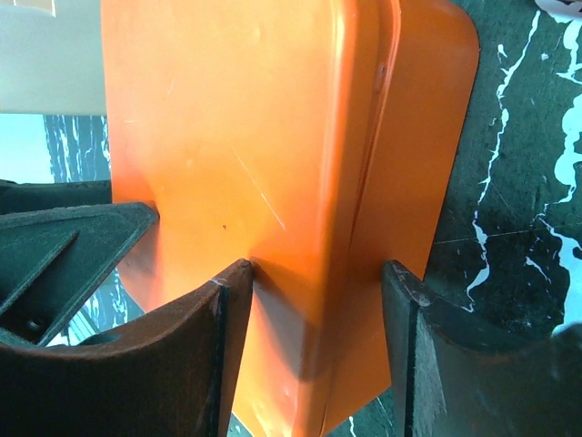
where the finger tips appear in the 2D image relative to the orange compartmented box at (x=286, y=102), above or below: below
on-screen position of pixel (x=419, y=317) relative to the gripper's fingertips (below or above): below
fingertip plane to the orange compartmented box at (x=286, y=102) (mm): 22
